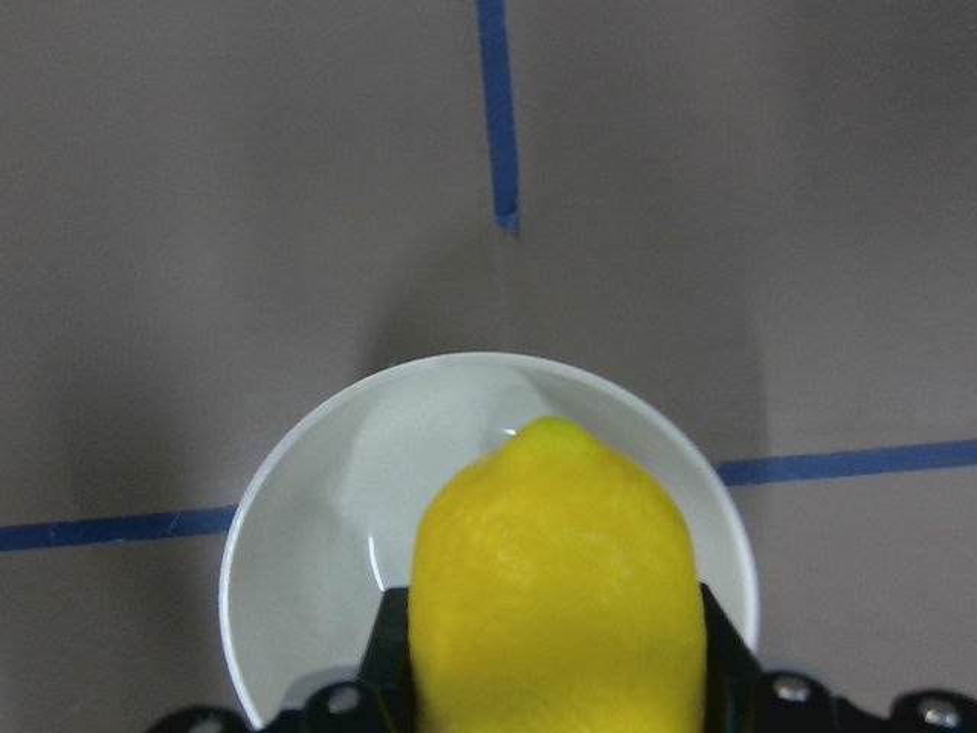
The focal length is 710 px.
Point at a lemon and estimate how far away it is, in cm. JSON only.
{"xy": [557, 622], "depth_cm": 13.0}
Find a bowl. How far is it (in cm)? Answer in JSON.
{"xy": [321, 538], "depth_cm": 24.8}
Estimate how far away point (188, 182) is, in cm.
25.7
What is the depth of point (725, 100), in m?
0.25
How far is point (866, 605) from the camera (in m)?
0.28
